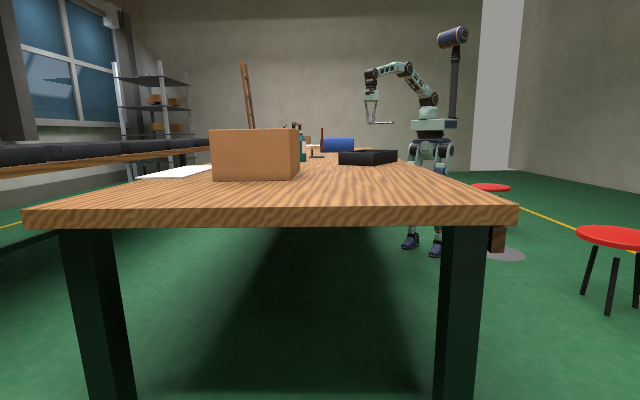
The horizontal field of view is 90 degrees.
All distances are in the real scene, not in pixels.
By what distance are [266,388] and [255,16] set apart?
308.67 inches

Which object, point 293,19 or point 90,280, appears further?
point 293,19

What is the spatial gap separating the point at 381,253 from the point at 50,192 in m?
5.712

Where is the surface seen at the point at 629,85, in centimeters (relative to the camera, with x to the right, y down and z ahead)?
(474.9, -175.7, 490.7)

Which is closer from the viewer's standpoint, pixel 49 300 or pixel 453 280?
pixel 453 280

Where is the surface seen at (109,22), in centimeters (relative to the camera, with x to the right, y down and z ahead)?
(-434.9, -366.7, 660.7)

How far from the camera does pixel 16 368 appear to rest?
4.566 feet

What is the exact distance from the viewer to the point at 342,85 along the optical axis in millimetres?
7485

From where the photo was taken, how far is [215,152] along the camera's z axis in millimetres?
1353

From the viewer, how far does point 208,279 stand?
221.6cm

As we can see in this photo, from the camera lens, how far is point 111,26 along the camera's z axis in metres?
6.700

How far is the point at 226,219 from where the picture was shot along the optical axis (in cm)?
89.9

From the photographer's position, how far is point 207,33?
7358 millimetres

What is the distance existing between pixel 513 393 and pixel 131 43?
342.01 inches

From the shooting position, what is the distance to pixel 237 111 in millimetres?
7692

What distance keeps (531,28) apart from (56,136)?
9.934 m

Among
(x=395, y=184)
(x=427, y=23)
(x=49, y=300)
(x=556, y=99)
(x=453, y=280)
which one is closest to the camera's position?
(x=453, y=280)

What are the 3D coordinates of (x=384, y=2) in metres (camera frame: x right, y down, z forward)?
(1.431, -4.382, 7.096)

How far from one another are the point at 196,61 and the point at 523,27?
25.478 ft

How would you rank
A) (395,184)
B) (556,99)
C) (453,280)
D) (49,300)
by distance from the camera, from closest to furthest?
(453,280), (395,184), (49,300), (556,99)

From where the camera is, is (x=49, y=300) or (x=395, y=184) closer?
(x=395, y=184)

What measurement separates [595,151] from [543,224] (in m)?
3.477

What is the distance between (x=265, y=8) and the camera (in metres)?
7.207
